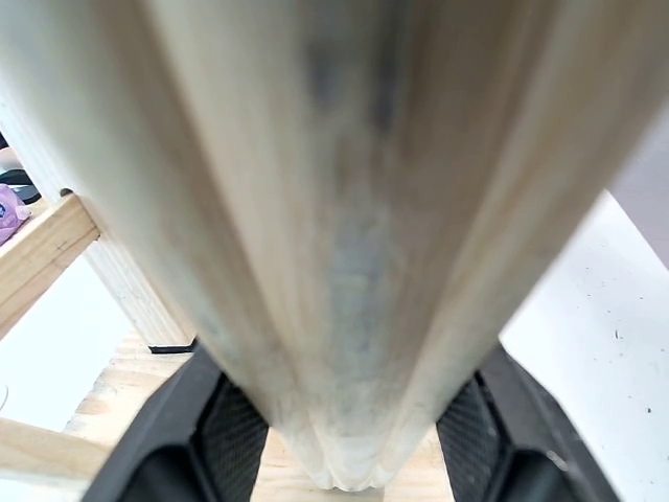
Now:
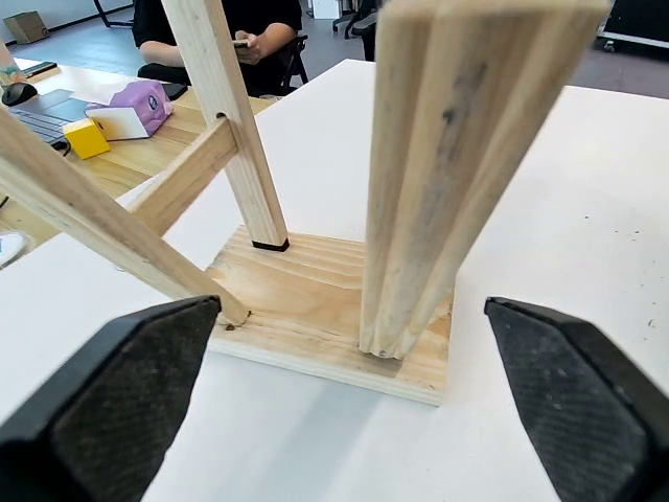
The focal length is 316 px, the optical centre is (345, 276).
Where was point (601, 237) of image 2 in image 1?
hidden
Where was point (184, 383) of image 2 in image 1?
on the gripper
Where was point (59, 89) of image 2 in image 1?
out of view
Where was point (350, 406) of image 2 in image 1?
out of view
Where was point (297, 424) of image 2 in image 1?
out of view
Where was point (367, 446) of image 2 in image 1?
out of view
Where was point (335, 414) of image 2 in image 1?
out of view
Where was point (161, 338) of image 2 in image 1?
on the gripper
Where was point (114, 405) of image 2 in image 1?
on the gripper
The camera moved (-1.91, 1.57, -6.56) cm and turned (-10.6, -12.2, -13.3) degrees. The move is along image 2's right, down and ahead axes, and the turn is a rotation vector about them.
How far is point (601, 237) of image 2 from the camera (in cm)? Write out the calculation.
Same point in image 1: hidden, so can't triangulate
Depth ≈ 33.6 cm
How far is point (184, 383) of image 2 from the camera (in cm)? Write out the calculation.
Same point in image 1: it moves with the camera, so can't triangulate
Depth ≈ 7.9 cm
